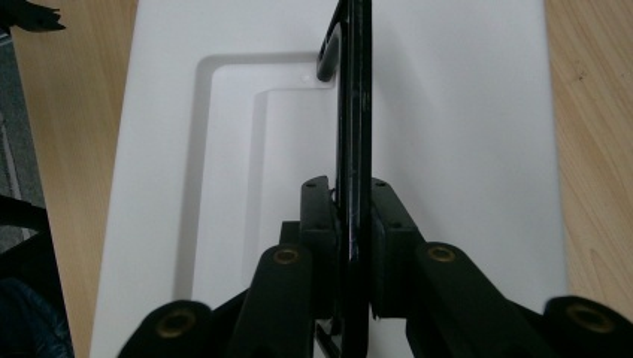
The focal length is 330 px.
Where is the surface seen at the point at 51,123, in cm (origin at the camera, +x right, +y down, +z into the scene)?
(-25.4, -5.3, 30.9)

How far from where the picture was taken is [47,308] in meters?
0.345

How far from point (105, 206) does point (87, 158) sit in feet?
0.164

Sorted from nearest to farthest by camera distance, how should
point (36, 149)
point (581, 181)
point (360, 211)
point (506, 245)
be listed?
point (360, 211), point (506, 245), point (581, 181), point (36, 149)

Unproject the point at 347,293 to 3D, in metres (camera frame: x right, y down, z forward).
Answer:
(0.008, 0.029, 0.082)

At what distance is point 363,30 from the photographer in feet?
0.292

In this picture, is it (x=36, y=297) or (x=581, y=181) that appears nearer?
(x=581, y=181)

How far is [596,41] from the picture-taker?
0.261 meters

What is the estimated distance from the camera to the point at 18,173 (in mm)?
1077

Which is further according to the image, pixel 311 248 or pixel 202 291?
pixel 202 291

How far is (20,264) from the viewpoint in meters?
0.410

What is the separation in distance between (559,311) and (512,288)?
0.109 m

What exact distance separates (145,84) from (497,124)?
0.200m

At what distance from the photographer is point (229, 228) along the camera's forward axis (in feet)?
0.598

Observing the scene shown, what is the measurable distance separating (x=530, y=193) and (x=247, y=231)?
14.8 centimetres

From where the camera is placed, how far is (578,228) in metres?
0.242

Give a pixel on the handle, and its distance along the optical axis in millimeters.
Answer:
[354,112], 87 millimeters

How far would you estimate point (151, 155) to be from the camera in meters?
0.186

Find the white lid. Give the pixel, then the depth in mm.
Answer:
(465,112), 171 mm
